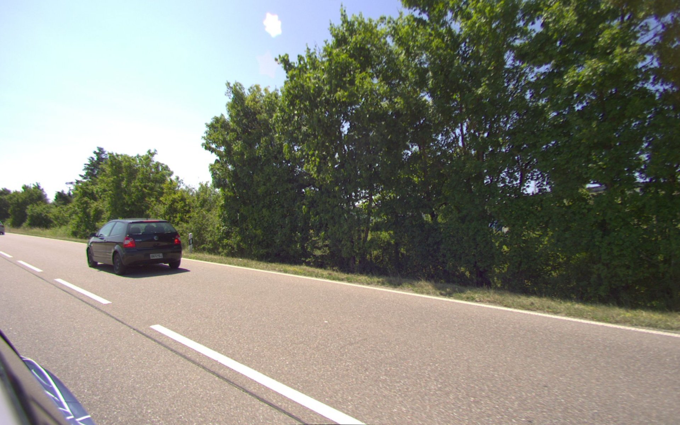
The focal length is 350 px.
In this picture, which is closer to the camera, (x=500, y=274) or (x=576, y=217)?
(x=576, y=217)

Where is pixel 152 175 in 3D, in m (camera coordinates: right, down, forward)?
(-12.93, -2.46, 25.01)

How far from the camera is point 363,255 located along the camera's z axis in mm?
9916

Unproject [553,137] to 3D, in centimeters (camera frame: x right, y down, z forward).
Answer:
(426, -140, 690)

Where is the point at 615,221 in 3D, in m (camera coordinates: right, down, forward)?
(5.29, 0.19, 6.66)

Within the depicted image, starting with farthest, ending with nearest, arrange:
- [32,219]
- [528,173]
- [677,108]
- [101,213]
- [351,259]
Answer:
1. [32,219]
2. [101,213]
3. [351,259]
4. [528,173]
5. [677,108]

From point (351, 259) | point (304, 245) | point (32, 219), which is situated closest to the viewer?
point (351, 259)

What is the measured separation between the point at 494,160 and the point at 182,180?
57.7 feet

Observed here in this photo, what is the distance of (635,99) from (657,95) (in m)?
0.30

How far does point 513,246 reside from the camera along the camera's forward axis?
7446 mm

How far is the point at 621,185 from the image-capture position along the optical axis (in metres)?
6.85

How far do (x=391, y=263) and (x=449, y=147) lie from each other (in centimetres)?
347

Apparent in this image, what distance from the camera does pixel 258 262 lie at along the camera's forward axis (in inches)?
476

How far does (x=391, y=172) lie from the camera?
29.4 feet

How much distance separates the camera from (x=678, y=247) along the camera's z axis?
5.82 metres

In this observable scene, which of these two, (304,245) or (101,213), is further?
(101,213)

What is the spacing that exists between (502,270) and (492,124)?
10.2ft

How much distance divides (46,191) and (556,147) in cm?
7591

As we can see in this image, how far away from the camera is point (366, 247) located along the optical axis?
9.77 metres

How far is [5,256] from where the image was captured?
14.7m

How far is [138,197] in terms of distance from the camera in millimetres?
22152

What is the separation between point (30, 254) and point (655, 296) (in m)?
21.3

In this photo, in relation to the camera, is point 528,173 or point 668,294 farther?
point 528,173
